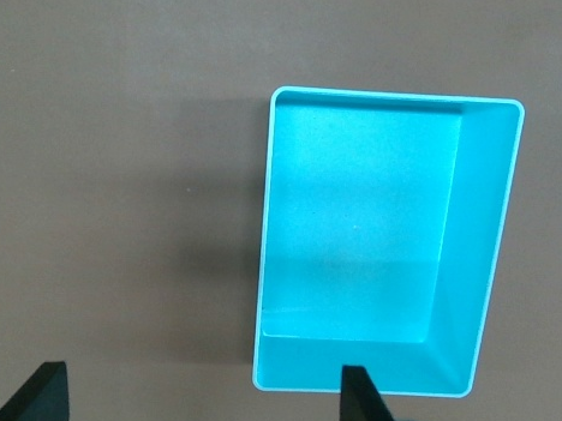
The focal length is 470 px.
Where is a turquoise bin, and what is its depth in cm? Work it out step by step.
Pixel: (389, 185)
Edges: (262, 236), (498, 251)
Apparent size = sqrt((498 - 262)^2 + (251 - 236)^2) = 236 px
Actual size ≈ 25.4 cm
Depth = focal length * actual size / apparent size = 470 * 25.4 / 236 = 50.6 cm
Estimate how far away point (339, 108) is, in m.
0.530
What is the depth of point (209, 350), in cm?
59.9
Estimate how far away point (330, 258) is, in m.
0.572
